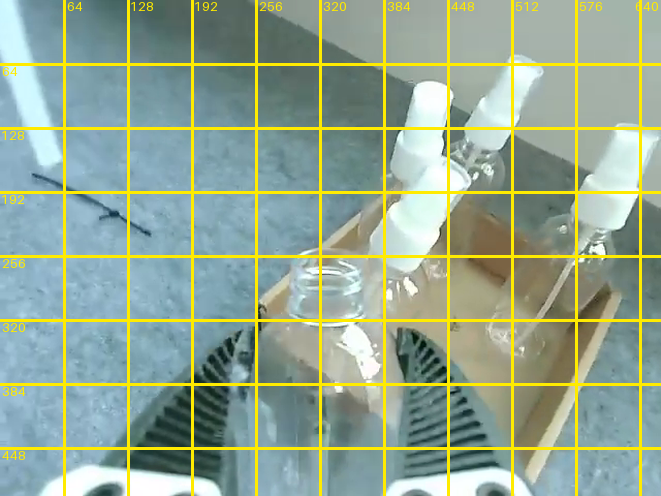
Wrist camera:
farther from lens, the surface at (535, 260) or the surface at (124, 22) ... The surface at (124, 22).
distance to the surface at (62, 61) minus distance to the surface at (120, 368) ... 18.6 cm.
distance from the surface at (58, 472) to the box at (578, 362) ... 26.5 cm.
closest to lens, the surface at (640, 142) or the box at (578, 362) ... The surface at (640, 142).
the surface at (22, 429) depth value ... 23.3 cm.
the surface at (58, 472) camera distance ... 22.1 cm.
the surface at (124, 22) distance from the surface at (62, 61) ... 9.4 cm.
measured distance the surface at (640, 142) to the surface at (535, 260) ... 7.5 cm.
